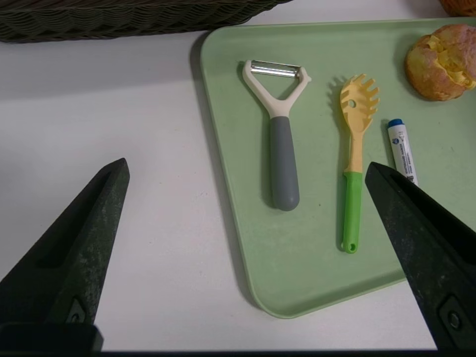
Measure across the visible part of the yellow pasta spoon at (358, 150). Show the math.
Real size ≈ 16.1 cm
Edge pixels: (358, 75), (358, 233)
Size in pixels = 233 - 75 = 158 px
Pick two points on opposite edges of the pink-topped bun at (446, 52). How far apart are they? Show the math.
Real size ≈ 7.1 cm
Edge pixels: (435, 30), (465, 91)
Size in pixels = √((465 - 435)² + (91 - 30)²) = 68 px
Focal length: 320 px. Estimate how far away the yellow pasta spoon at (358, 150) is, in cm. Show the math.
Depth = focal length · real size / size in pixels = 320 · 16.1 / 158 = 32.6 cm
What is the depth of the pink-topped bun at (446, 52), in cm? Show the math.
Depth = focal length · real size / size in pixels = 320 · 7.1 / 68 = 33.4 cm
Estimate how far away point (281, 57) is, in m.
0.32
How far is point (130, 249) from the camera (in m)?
0.26
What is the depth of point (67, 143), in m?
0.26
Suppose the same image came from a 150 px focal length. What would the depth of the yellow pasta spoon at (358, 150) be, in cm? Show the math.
Depth = focal length · real size / size in pixels = 150 · 16.1 / 158 = 15.3 cm
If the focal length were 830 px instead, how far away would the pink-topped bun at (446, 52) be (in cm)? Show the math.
Depth = focal length · real size / size in pixels = 830 · 7.1 / 68 = 86.7 cm
